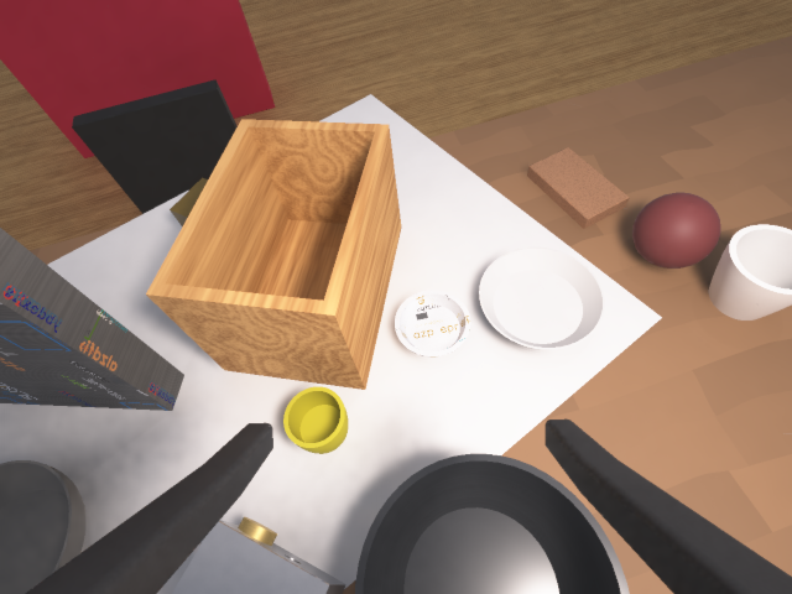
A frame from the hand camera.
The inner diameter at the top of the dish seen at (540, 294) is 8.6 cm.
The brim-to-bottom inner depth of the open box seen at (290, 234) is 10.0 cm.
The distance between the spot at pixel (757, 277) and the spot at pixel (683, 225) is 8.0 cm.
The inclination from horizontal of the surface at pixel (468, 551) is 0 deg.
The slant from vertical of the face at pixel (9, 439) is 90 deg.
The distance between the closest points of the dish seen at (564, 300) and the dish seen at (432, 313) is 1.1 cm.
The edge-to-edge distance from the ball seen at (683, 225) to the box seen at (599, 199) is 2.6 cm.
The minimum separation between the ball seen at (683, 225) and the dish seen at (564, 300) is 4.2 cm.
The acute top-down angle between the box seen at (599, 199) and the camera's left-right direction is 61 deg.
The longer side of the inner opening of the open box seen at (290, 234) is 13.8 cm.
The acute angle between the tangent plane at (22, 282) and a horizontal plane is 90 deg.
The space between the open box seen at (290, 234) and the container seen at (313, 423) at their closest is 1.1 cm.
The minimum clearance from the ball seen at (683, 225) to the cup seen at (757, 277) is 0.7 cm.
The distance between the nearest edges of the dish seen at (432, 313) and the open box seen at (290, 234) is 1.3 cm.
